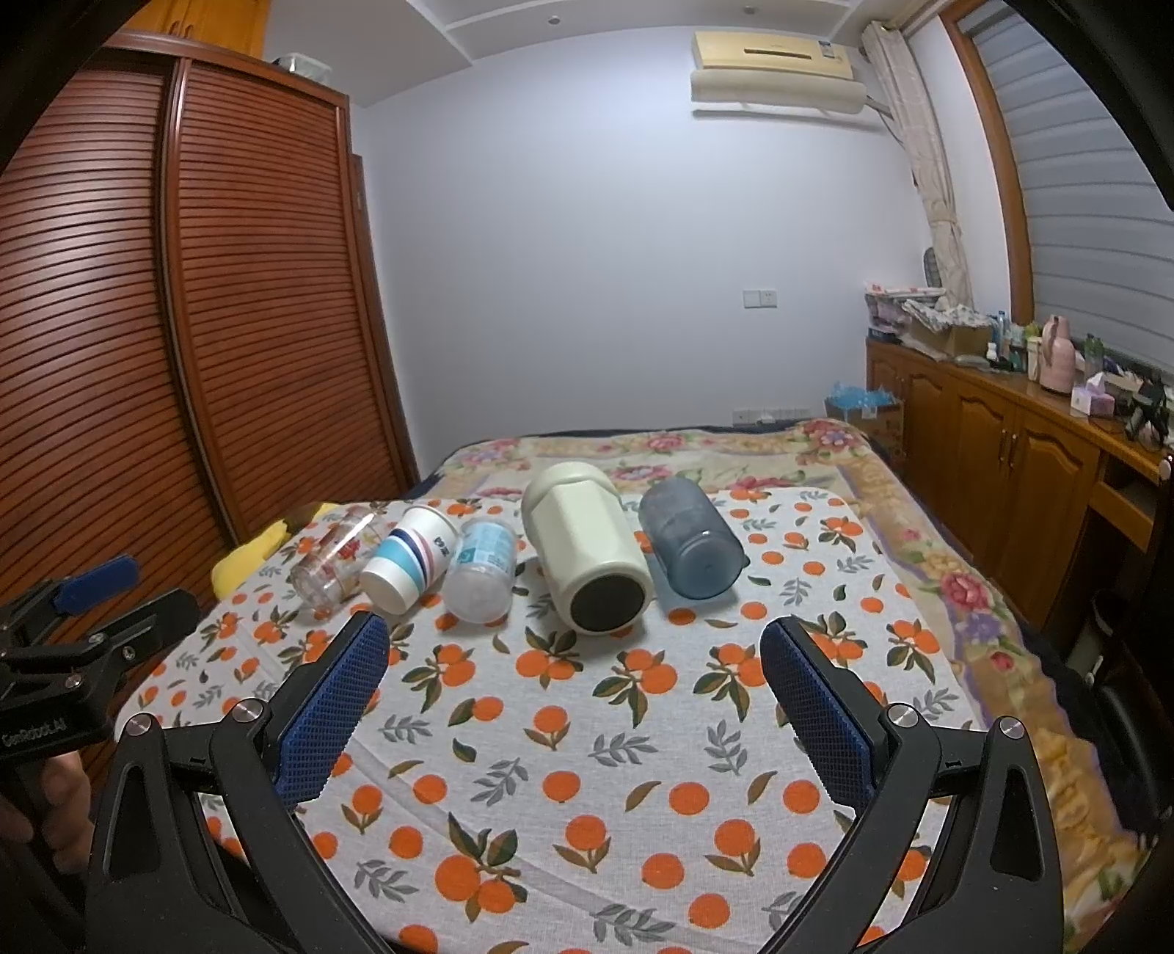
With respect to the paper cup at [408, 558], is the blue-grey cup at [690, 540] on the right or the left as seen in the photo?
Answer: Right.
In terms of the image's left and right, which way does the paper cup at [408, 558] go to reach the cream cup at [588, 558]?
Answer: Right.
Is the width of the cream cup at [588, 558] under 1 inch? Yes or no?
Answer: No.
